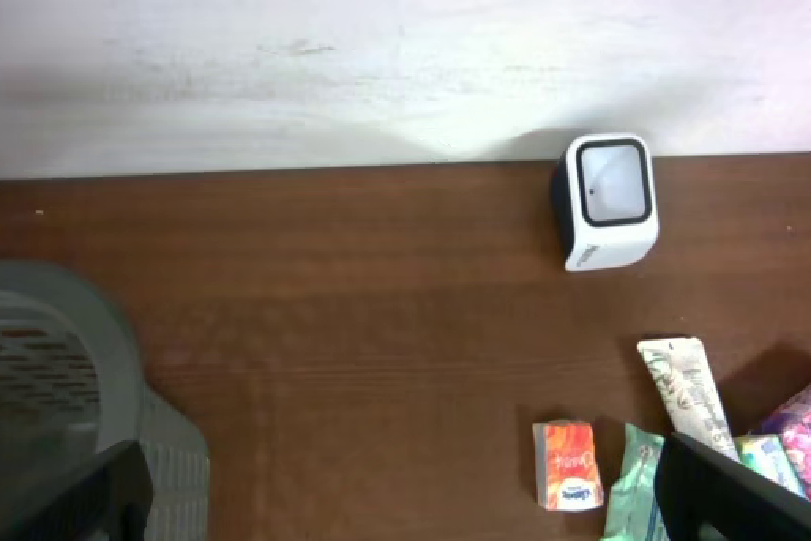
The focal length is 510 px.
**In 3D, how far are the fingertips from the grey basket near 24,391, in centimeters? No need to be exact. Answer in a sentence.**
The separation between the fingertips and the grey basket near 24,391 measures 40 cm.

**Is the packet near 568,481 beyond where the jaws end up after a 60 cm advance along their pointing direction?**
no

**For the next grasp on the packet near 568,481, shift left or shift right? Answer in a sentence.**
To grasp the packet near 568,481, the jaws have to slide right.

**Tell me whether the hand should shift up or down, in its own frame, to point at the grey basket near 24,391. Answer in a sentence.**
In the gripper frame, the vertical direction toward the grey basket near 24,391 is down.

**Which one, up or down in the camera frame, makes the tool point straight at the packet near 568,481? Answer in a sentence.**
In the camera picture, the jaws need to travel toward the packet near 568,481 by going down.

